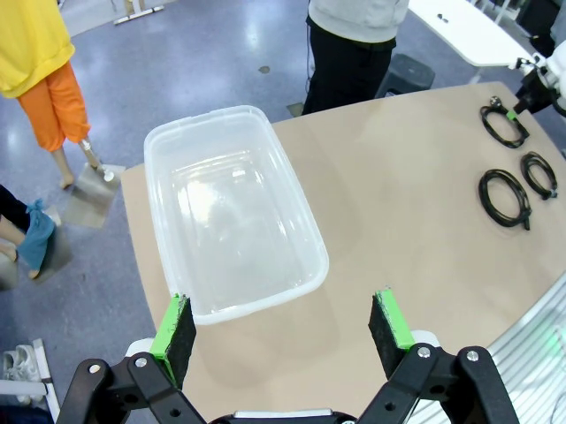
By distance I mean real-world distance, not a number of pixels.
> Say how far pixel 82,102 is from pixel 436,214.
59.1 in.
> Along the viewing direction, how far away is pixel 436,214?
23.4 in.
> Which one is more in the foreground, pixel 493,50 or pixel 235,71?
Pixel 493,50.
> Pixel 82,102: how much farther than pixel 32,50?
16.6 in.
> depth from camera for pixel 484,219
23.5 in.
